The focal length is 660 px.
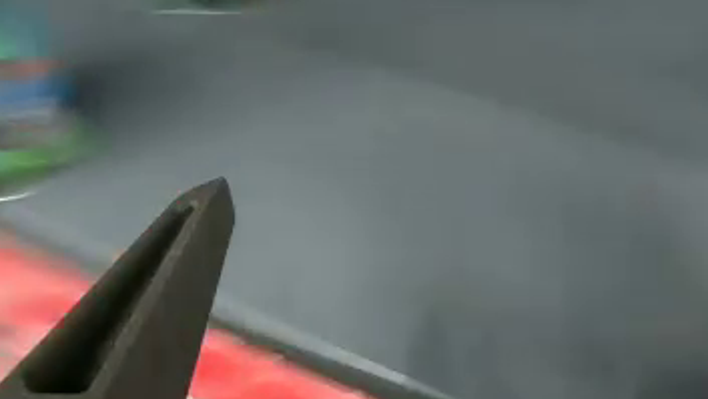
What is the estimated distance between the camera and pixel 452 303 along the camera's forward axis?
0.227 meters

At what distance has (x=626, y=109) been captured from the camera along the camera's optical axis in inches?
10.87

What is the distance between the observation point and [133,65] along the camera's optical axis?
1.005 ft

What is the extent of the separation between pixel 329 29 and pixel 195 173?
0.321 feet

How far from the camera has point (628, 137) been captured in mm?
267

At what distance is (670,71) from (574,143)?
0.067 m

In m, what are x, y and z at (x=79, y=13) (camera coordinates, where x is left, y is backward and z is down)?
(0.128, -0.331, -0.087)

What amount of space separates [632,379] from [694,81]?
5.94 inches

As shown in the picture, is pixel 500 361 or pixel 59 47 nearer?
pixel 500 361

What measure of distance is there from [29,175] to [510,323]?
0.194 metres

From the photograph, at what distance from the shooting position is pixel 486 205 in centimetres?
25.0

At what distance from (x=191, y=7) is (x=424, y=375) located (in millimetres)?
213

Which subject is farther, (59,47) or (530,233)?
(59,47)

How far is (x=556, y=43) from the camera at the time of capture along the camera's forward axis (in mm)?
302

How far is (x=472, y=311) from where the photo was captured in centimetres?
22.5

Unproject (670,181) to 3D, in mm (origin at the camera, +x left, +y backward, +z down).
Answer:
(-128, -253, -7)

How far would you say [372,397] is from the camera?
0.214m

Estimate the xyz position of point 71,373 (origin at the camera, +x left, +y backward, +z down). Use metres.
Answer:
(0.034, -0.084, 0.021)

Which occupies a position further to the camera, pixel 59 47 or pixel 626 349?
pixel 59 47

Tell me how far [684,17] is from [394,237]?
0.628 ft

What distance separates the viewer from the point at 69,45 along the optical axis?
0.318m
